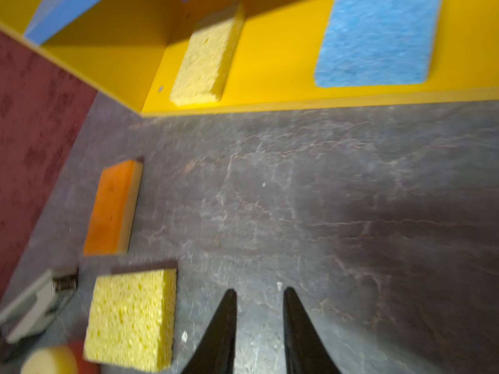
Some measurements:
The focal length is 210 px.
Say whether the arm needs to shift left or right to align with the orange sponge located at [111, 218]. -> left
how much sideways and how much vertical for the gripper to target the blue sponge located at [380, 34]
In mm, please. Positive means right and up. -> 90, 110
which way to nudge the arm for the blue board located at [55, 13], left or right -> left
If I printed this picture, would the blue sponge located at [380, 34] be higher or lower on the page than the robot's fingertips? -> higher
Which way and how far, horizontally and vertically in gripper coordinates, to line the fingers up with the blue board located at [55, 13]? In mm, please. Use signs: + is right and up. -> -168, 128
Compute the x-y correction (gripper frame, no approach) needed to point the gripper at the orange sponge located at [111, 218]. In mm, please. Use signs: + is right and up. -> -185, -69
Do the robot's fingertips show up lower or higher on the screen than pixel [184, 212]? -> lower
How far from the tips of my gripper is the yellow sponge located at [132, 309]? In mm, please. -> 182
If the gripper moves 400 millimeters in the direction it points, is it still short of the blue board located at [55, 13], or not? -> no
